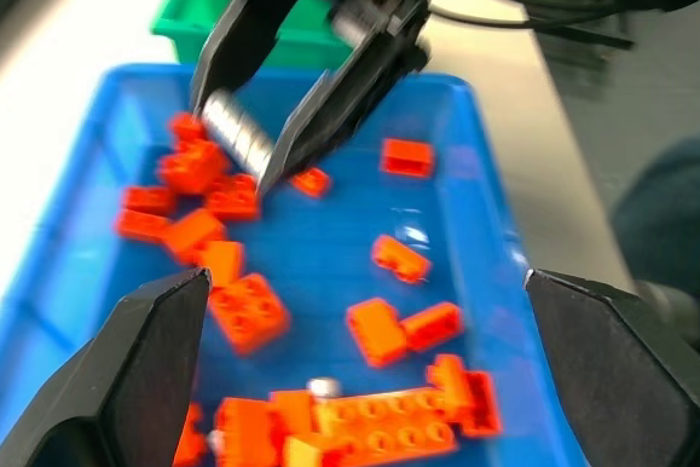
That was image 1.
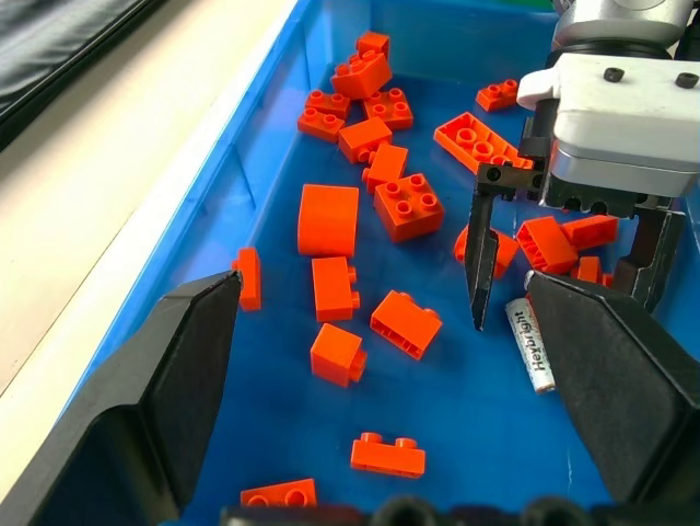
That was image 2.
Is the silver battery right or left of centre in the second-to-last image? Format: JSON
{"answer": "left"}
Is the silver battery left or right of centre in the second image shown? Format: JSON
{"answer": "right"}
